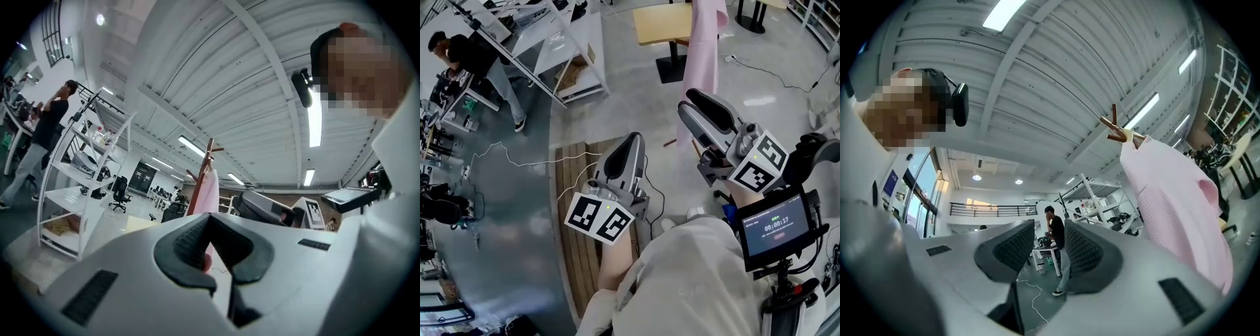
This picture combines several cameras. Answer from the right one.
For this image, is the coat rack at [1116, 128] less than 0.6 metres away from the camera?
Yes
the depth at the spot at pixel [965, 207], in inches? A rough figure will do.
About 167 inches
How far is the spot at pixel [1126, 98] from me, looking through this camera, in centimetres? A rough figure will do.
About 132 centimetres
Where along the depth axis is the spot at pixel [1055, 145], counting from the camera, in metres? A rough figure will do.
About 2.01 metres
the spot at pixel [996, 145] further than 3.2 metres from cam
No
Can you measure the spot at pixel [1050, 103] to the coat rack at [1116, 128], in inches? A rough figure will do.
About 50 inches
